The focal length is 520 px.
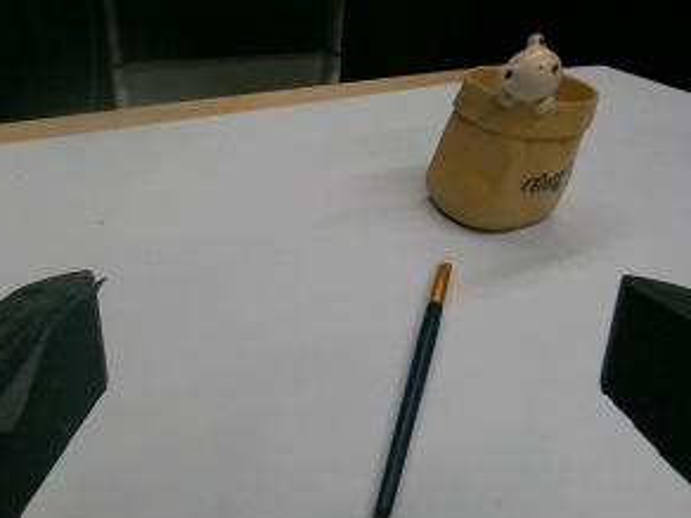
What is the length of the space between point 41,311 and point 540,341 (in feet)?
0.72

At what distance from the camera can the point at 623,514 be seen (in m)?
0.17

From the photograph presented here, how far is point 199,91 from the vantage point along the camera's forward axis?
1700 mm

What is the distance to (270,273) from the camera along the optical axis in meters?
0.26

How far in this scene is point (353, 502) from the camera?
0.17 metres

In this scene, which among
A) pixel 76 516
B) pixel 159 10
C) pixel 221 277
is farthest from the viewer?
pixel 159 10

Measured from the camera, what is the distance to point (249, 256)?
0.892 feet

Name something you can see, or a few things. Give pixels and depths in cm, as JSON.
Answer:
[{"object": "slim brush", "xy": [412, 386], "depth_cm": 20.5}]

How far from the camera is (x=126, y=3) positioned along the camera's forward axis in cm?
147.4

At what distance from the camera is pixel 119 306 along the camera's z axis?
228 millimetres

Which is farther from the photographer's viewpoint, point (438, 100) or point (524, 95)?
point (438, 100)

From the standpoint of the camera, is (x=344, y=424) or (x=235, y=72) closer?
(x=344, y=424)

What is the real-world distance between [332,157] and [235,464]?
26.1cm

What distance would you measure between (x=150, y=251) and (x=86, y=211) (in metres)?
0.06

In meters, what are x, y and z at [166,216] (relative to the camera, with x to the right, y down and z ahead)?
(-0.106, -0.025, 0.296)

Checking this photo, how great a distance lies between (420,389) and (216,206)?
0.17 m

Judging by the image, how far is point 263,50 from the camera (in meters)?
1.76

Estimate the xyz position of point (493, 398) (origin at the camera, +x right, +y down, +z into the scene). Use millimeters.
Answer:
(59, 56, 210)
